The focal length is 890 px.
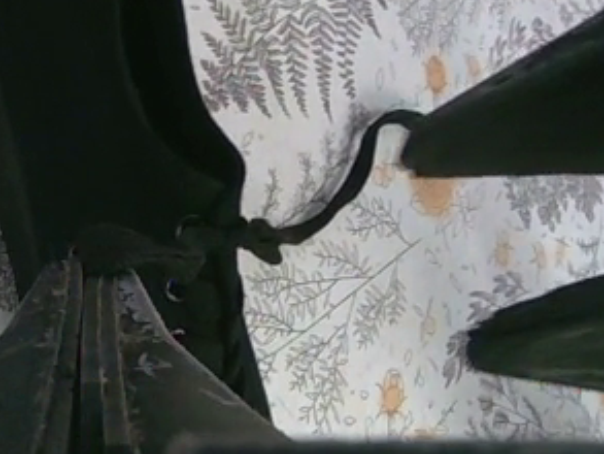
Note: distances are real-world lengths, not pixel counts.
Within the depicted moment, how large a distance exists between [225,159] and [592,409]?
15.91 inches

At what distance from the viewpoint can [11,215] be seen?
0.816 ft

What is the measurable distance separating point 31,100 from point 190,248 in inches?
2.34

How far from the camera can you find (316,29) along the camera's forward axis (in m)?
0.409

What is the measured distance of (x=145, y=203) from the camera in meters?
0.236

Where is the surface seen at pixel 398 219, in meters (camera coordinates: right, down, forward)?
(0.043, -0.004, 0.444)

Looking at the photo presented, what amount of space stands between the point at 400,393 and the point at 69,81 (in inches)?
9.78

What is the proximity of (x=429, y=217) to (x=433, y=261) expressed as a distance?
2.1 centimetres

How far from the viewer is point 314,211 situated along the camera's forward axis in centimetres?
39.1

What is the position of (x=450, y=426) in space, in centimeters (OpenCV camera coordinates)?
(6.7, 9.4, 45.5)

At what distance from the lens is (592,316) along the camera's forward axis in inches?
5.77

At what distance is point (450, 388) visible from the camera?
460 mm

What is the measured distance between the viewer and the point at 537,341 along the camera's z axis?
150 millimetres

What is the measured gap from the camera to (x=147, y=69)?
9.71 inches

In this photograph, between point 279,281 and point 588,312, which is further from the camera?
point 279,281

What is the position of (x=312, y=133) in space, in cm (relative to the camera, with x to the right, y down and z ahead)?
(0.3, -4.1, 39.8)

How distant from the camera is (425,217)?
0.463m

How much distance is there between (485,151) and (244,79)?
0.198 metres

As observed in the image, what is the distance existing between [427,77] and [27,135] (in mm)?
292
